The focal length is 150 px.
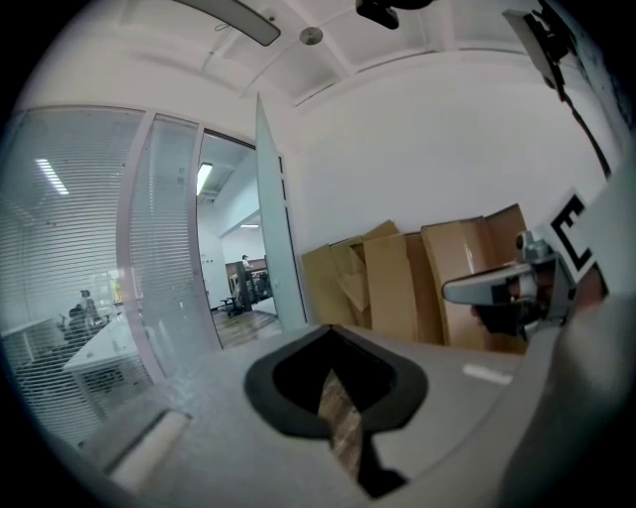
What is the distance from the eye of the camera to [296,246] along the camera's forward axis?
1493 millimetres

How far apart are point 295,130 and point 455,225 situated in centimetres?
217.5

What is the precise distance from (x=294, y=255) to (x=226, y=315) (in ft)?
10.068

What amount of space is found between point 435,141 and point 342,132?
93.0 cm

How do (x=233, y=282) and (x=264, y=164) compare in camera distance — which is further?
(x=233, y=282)

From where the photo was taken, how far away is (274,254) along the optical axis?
2.482ft

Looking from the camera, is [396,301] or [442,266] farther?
[396,301]

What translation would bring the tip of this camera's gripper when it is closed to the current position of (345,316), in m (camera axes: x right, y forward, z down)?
(0.174, 1.043, 0.477)

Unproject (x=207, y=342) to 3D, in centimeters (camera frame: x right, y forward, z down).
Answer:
(-70.9, 69.4, 56.4)

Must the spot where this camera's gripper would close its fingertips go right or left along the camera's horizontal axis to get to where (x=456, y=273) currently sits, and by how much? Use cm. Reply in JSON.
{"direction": "right", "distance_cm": 77.7}

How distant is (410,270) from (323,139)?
1631 millimetres

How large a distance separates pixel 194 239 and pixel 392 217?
1.422m

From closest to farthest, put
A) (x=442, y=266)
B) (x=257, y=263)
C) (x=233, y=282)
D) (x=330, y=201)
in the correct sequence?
1. (x=442, y=266)
2. (x=330, y=201)
3. (x=233, y=282)
4. (x=257, y=263)

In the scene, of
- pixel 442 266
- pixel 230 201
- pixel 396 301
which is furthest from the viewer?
pixel 230 201

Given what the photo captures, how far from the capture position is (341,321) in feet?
3.807

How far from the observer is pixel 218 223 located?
3655 mm

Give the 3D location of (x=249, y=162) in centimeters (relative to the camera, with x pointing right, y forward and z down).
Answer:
(-152.5, 266.8, -186.4)

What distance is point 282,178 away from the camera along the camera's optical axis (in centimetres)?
146.1

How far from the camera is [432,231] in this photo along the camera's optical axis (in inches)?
30.38

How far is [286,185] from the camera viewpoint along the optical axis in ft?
4.894

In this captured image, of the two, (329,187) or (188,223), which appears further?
(329,187)

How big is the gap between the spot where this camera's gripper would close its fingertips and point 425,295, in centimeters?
95.9

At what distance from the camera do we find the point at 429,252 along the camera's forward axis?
760 mm

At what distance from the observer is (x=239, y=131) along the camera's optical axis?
3.417 feet

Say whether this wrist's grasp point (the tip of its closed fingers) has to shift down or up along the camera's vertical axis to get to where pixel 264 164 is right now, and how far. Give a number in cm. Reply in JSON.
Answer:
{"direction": "up", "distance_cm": 56.8}

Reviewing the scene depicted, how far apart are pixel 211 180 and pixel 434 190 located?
4.407 meters

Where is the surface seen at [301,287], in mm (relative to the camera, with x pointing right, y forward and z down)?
(-217, 1480, 367)
